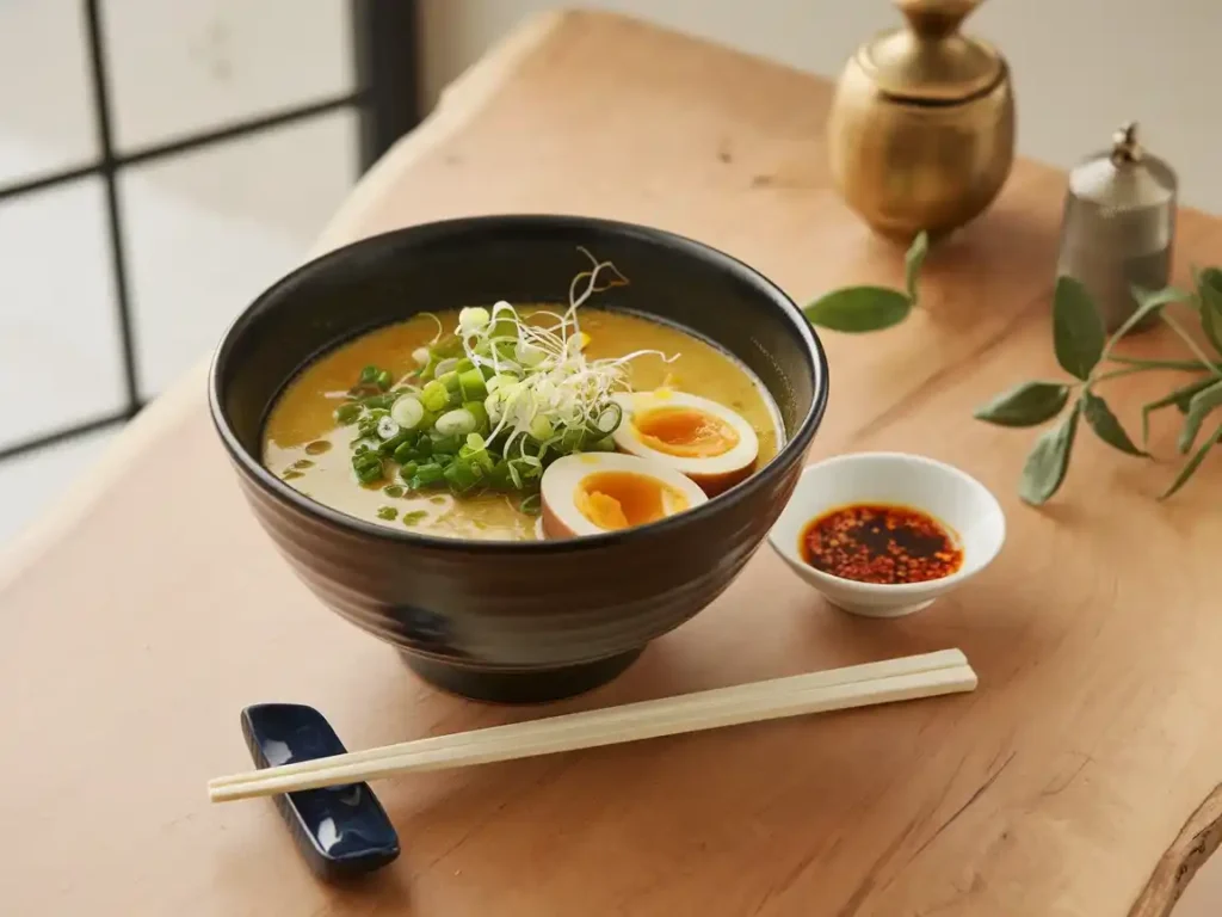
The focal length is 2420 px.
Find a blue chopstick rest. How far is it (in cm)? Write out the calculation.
Location: (323, 811)
Edges: (263, 705), (369, 871)
Size in the image = √((369 − 263)² + (871 − 705)²) = 197 px
True size ≈ 5.5 cm
Distance = focal length × true size ÷ size in the image = 2420 × 5.5 ÷ 197 = 67.6 cm
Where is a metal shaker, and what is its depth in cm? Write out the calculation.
Location: (1118, 226)
Edges: (1111, 328), (1128, 123)
Size in the image = √((1128 − 1111)² + (328 − 123)²) = 206 px
True size ≈ 7.6 cm
Distance = focal length × true size ÷ size in the image = 2420 × 7.6 ÷ 206 = 89.3 cm
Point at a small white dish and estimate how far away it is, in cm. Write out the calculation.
Location: (903, 492)
Edges: (773, 525), (1004, 521)
Size in the image = √((1004 − 773)² + (525 − 521)²) = 231 px
True size ≈ 7.5 cm
Distance = focal length × true size ÷ size in the image = 2420 × 7.5 ÷ 231 = 78.6 cm
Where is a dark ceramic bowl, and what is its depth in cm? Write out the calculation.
Location: (517, 583)
Edges: (223, 442), (801, 461)
Size in the image = √((801 − 223)² + (461 − 442)²) = 578 px
True size ≈ 16.3 cm
Distance = focal length × true size ÷ size in the image = 2420 × 16.3 ÷ 578 = 68.2 cm
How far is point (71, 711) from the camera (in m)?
0.711
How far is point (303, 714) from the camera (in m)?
0.696
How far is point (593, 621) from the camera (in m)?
0.660
